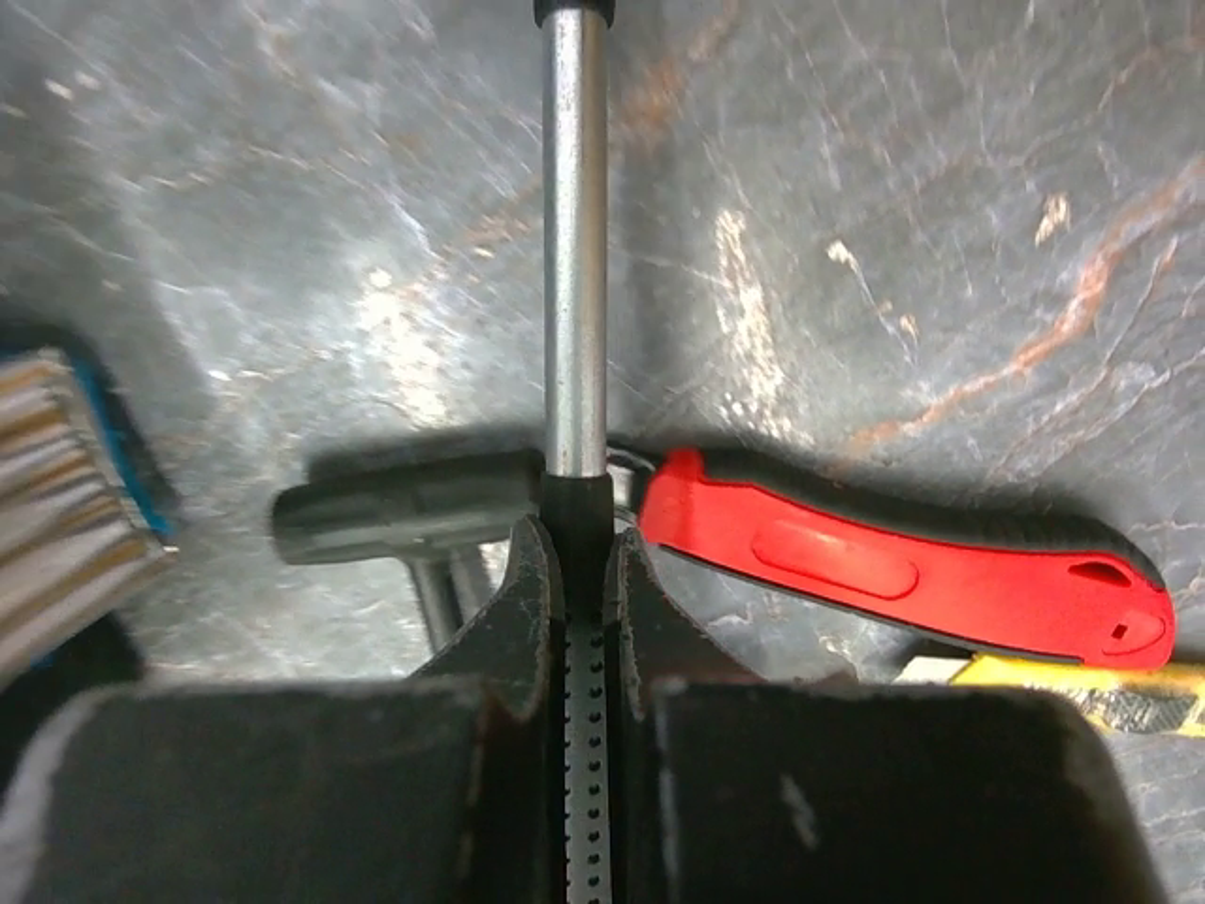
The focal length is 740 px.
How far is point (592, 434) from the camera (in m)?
0.142
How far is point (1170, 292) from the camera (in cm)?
17.4
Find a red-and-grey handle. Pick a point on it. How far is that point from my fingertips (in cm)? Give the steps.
Where the fingertips would meet: at (588, 542), depth: about 14.9 cm
Red-and-grey handle: at (1013, 584), depth: about 18.6 cm
Forward = object depth - fingertip depth = 18.6 - 14.9 = 3.7 cm
Right of the fingertips: about 10.8 cm
Down from the fingertips: about 1.5 cm
Total distance = sqrt(forward^2 + right^2 + down^2) = sqrt(3.7^2 + 10.8^2 + 1.5^2) = 11.5 cm
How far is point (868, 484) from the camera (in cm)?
19.9
